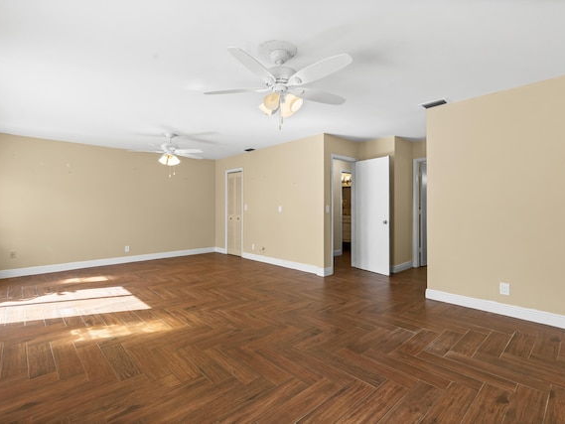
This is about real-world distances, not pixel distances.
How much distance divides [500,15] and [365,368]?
2477 millimetres

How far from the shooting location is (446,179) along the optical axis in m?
3.65

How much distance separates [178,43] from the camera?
2.24 meters

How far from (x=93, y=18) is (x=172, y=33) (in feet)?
1.56

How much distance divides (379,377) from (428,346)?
2.35ft

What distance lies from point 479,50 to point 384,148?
2959mm

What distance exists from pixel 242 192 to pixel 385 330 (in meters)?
4.56

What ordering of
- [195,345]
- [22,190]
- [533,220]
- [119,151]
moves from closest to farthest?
[195,345], [533,220], [22,190], [119,151]

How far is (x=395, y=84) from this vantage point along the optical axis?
9.97 feet

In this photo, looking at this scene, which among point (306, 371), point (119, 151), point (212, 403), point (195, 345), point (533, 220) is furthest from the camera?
point (119, 151)

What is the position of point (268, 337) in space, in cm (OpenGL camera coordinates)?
(-12, -110, -270)

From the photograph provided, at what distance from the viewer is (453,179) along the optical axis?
360 cm

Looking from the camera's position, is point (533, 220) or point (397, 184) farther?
point (397, 184)

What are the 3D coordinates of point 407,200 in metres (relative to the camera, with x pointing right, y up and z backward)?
(2.22, 0.21, -5.54)

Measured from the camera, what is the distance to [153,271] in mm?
5359

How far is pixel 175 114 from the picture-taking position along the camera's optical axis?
396 cm

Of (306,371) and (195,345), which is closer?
(306,371)

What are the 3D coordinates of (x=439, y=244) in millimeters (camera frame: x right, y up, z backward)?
(1858, -390, -3709)

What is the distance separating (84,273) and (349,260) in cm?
492

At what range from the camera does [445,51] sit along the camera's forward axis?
2407mm

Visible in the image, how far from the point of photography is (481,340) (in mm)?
2666

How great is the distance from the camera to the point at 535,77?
2923 mm

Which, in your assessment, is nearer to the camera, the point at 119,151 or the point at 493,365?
the point at 493,365
